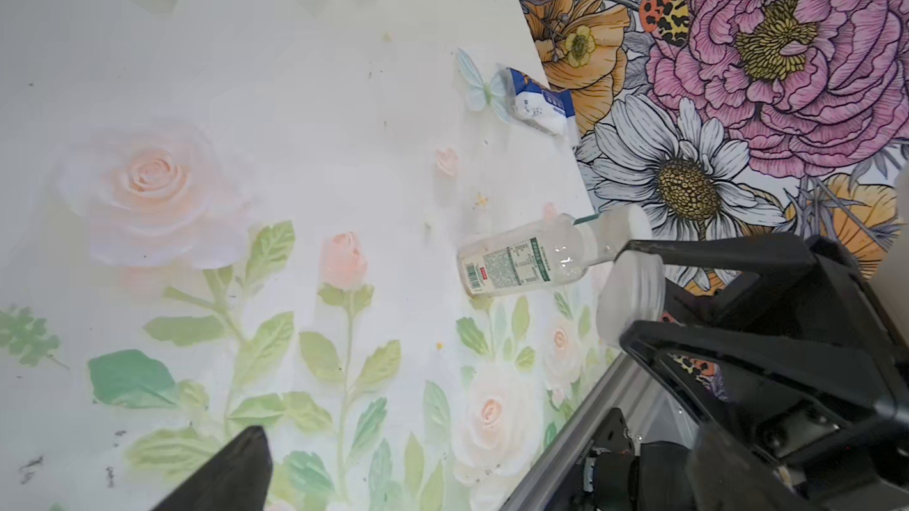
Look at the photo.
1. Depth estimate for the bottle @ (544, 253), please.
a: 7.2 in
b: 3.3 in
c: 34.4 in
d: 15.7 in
d: 15.7 in
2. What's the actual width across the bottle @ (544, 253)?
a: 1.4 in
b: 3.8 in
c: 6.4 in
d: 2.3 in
d: 2.3 in
